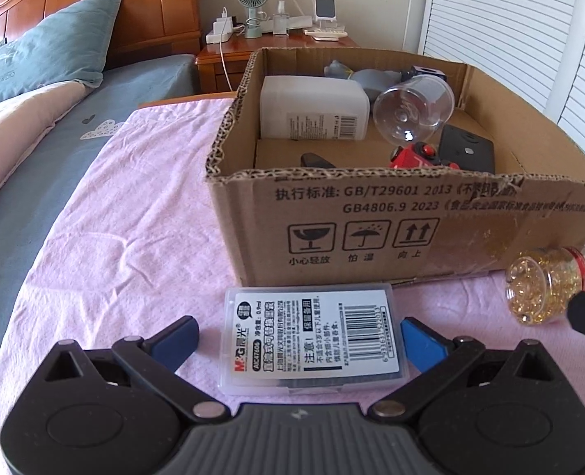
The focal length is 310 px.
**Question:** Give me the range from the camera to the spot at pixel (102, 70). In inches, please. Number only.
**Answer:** 26.1

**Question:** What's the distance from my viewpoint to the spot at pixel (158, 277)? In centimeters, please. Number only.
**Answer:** 17.3

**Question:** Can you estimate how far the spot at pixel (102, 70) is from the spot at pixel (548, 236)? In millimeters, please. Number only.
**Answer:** 1007

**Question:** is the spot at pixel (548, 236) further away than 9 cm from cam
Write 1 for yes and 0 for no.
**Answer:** 1

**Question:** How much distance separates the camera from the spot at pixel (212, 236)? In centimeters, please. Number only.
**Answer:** 19.4

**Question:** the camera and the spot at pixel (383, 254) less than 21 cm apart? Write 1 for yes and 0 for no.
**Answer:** 1

